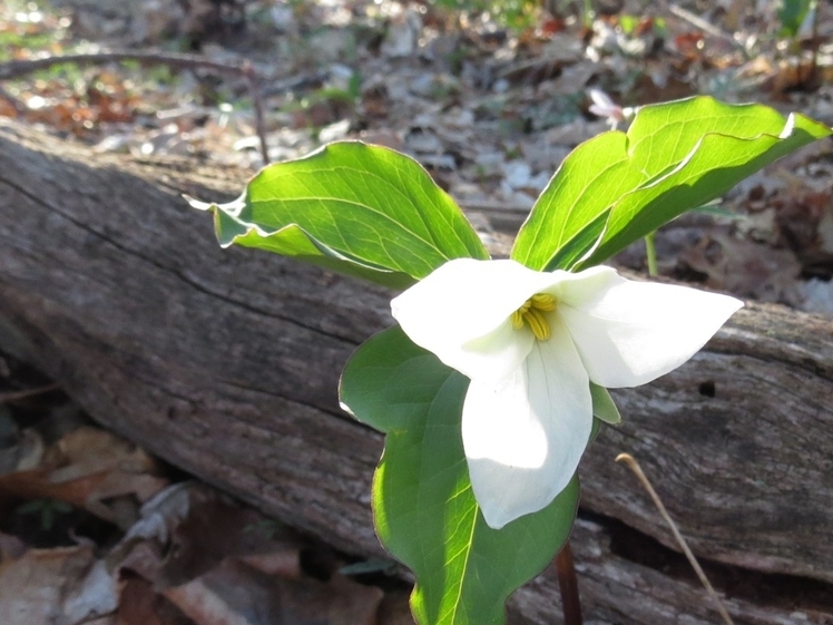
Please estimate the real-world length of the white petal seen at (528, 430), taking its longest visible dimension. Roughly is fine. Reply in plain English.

Along its longest axis, the white petal seen at (528, 430) measures 48 mm.

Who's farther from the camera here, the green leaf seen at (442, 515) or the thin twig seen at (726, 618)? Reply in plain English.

Between the green leaf seen at (442, 515) and the thin twig seen at (726, 618), the object deeper in the scene is the thin twig.

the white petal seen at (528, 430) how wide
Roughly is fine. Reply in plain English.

In reality, the white petal seen at (528, 430) is 29 mm wide.

